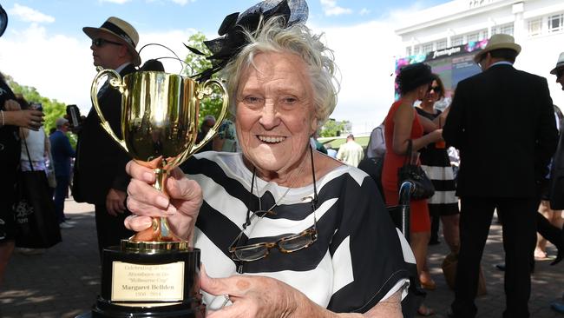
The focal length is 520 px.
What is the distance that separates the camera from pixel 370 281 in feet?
5.73

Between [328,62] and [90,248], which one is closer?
[328,62]

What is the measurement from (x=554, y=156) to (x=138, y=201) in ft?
15.3

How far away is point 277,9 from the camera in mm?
1976

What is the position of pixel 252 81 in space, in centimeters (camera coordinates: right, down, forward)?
(-11, -28, 191)

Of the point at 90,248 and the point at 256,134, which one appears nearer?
the point at 256,134

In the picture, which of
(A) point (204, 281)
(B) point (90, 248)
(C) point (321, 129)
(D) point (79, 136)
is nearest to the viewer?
(A) point (204, 281)

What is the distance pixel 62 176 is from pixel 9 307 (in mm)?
5192

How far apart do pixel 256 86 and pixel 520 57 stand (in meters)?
51.1

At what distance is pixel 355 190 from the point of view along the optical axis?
6.30 feet

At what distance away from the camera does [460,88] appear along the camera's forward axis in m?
4.30

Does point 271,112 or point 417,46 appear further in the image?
point 417,46

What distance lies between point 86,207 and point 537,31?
5096 cm

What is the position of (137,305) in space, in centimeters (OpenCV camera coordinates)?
(-35, 35, 126)

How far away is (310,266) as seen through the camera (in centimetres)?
177

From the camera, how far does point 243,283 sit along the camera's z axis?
1284 mm

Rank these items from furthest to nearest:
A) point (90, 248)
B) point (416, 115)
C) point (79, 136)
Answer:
point (90, 248), point (416, 115), point (79, 136)

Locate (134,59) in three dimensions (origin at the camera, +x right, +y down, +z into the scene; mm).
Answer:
(-1147, -770, 4062)

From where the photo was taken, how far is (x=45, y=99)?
70.6 metres

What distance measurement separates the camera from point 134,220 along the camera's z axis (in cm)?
141

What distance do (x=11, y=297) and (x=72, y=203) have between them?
39.6ft

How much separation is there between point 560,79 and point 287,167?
13.3 feet

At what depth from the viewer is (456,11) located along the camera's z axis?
2505 inches
